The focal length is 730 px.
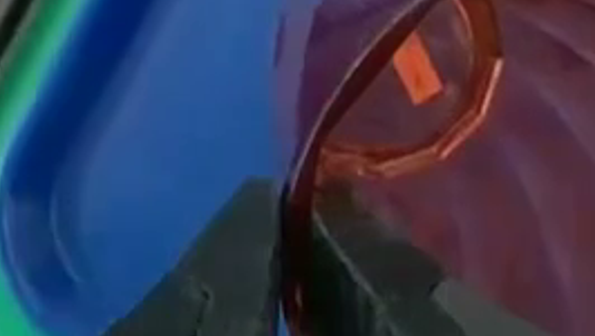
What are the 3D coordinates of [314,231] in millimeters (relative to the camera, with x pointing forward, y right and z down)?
(89, 2, 7)

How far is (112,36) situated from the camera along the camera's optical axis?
0.319 metres

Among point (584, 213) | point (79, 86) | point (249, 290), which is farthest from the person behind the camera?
point (79, 86)

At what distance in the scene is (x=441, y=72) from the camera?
6.28 inches

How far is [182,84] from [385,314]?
0.266 m

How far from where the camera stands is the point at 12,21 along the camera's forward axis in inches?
13.01

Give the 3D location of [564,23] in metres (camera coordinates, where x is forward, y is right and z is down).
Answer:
(0.145, 0.052, -0.028)

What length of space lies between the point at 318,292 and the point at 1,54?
299mm

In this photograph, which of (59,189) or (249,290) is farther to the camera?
(59,189)

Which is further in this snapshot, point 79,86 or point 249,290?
point 79,86

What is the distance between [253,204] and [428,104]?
0.076m

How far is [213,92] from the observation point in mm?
318

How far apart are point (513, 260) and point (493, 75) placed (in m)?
0.038

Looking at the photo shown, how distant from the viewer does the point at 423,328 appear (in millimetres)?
66

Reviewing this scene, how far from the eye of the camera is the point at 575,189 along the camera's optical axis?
14.7 centimetres

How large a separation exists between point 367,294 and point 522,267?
0.271 feet

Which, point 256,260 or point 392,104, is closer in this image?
point 256,260

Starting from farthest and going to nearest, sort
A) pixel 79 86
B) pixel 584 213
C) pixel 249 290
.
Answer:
pixel 79 86
pixel 584 213
pixel 249 290

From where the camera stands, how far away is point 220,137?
0.320m

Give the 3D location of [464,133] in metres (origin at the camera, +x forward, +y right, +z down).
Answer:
(0.158, 0.035, -0.008)

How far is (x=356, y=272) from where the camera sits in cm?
7.6

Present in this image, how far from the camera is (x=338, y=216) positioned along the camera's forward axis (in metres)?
0.091

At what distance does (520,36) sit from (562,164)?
0.027m
